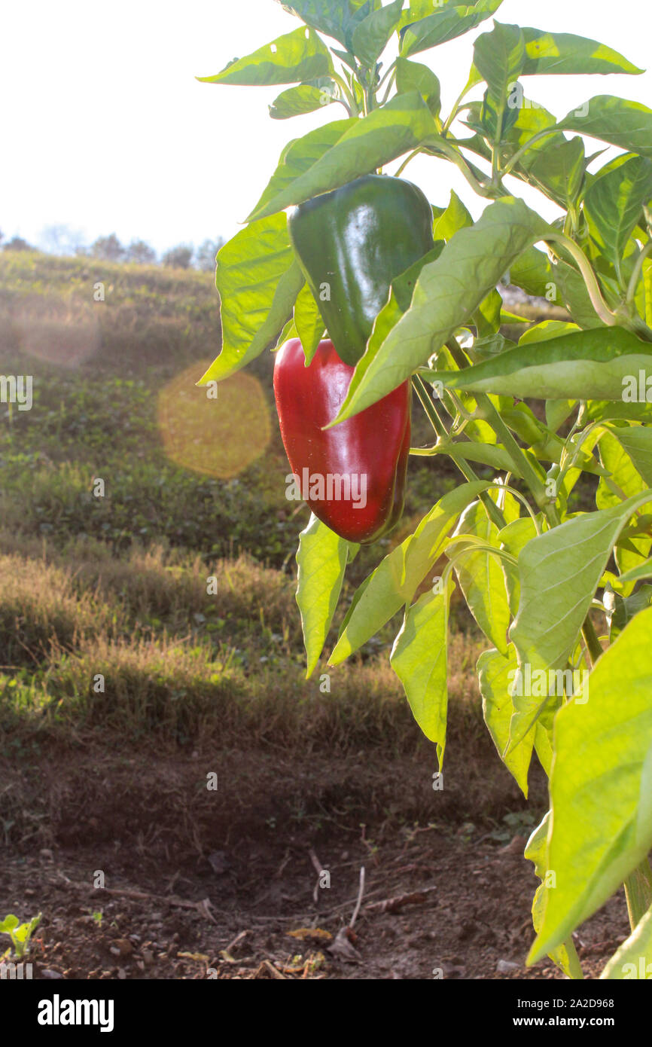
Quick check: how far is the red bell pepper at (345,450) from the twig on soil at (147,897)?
90.1 cm
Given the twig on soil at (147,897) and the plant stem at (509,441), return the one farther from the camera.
the twig on soil
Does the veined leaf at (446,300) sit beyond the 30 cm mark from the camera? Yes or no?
yes
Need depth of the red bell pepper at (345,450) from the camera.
79.1 cm
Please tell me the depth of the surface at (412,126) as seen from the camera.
60.4 cm
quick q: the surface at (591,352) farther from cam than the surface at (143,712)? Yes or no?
no
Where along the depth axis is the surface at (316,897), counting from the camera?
157.8 cm
